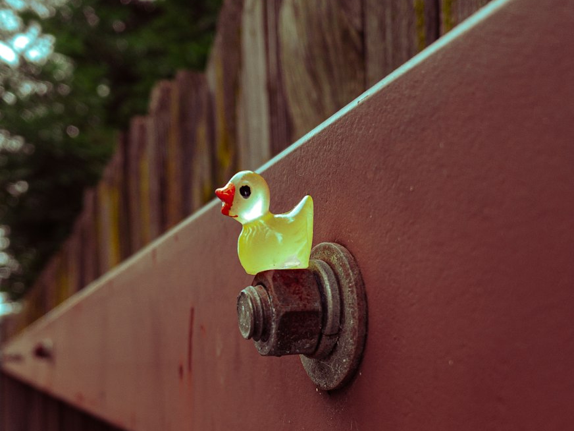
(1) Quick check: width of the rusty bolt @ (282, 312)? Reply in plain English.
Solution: I'd put it at 19 millimeters.
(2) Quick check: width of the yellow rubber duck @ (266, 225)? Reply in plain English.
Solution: I'd put it at 21 millimeters.
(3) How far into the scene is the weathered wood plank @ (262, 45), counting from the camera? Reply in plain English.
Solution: Looks like 538 millimeters.
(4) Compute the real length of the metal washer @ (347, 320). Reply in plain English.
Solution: Roughly 32 millimeters.
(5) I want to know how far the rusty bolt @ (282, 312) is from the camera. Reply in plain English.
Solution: 237 millimeters or so.
